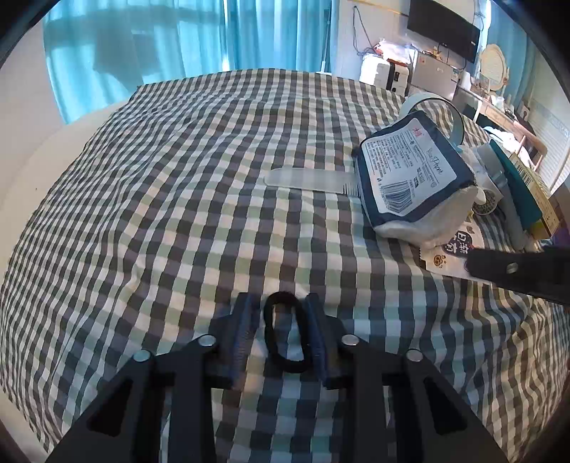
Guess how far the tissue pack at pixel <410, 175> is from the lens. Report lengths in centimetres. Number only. 12.9
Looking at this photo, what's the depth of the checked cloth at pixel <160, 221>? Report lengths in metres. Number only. 0.145
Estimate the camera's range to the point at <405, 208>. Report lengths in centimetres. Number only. 12.3
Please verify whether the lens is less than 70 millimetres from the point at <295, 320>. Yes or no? no
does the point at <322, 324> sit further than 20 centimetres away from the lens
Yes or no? no
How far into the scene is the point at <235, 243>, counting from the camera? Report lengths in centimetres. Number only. 13.6
